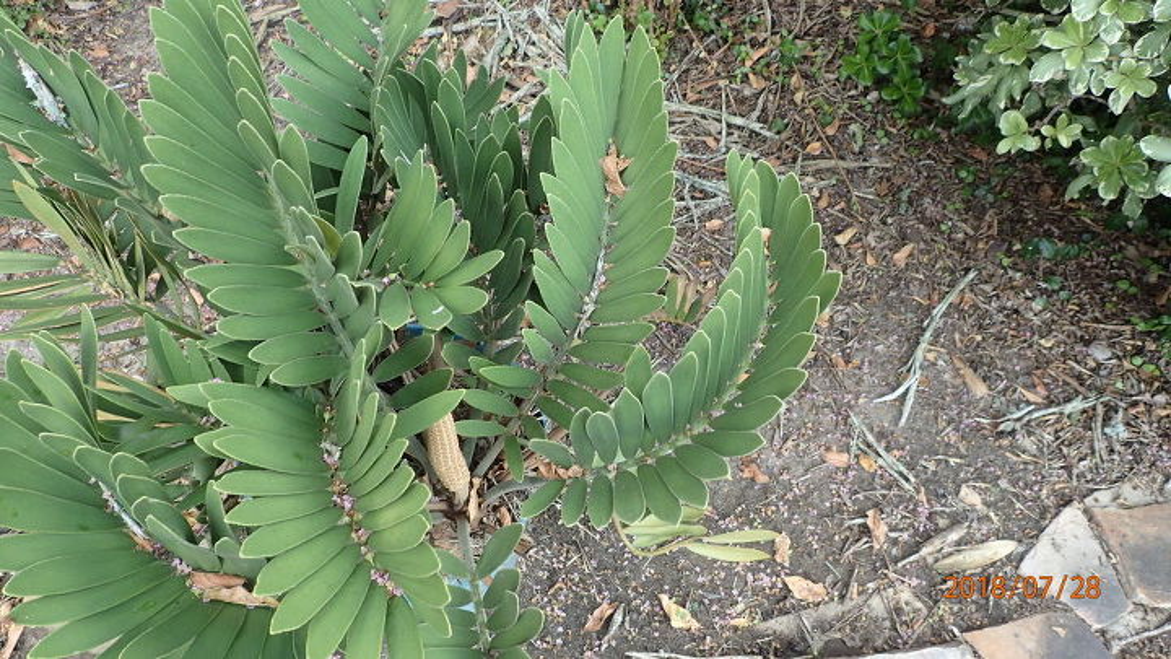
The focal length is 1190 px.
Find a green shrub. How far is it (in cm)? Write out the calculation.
Location: (887, 61)
Opposite edges: (862, 15), (914, 113)
Size in the image = sqrt((914 - 862)^2 + (113 - 15)^2) = 111 px
Actual size ≈ 18.5 cm
Depth = focal length * actual size / size in the image = 1190 * 18.5 / 111 = 198.3 cm
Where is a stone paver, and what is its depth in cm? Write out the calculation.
Location: (1077, 560)
Opposite edges: (1048, 526), (1116, 619)
Size in the image = sqrt((1116 - 1048)^2 + (619 - 526)^2) = 115 px
Actual size ≈ 15.9 cm
Depth = focal length * actual size / size in the image = 1190 * 15.9 / 115 = 164.5 cm
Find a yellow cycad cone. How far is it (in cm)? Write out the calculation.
Location: (448, 458)
Opposite edges: (438, 420), (461, 503)
Size in the image = sqrt((461 - 438)^2 + (503 - 420)^2) = 86 px
Actual size ≈ 8.8 cm
Depth = focal length * actual size / size in the image = 1190 * 8.8 / 86 = 121.8 cm
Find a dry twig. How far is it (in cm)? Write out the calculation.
Location: (922, 350)
Opposite edges: (898, 423), (973, 270)
Size in the image = sqrt((973 - 898)^2 + (423 - 270)^2) = 170 px
Actual size ≈ 25.9 cm
Depth = focal length * actual size / size in the image = 1190 * 25.9 / 170 = 181.3 cm
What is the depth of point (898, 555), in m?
1.66
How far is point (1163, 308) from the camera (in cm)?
181.6
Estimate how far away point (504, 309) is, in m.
1.22
